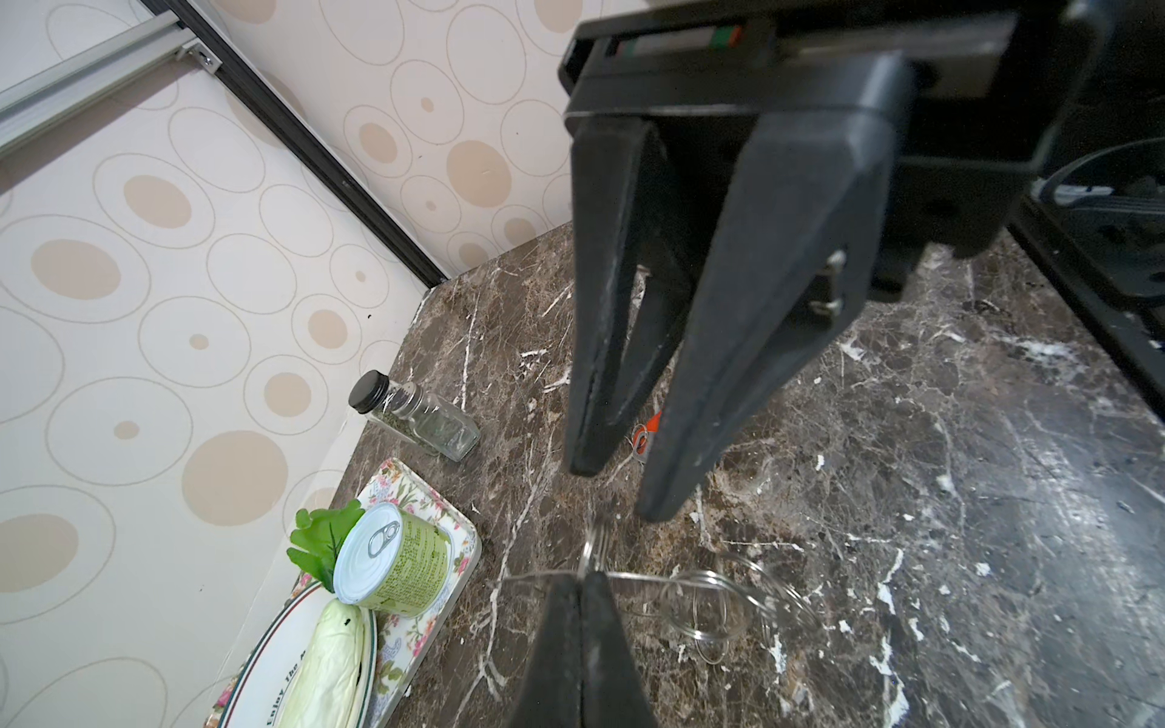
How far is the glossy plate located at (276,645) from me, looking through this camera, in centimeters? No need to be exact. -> 40cm
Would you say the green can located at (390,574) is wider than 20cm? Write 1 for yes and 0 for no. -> 0
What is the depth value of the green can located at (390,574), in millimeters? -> 315mm
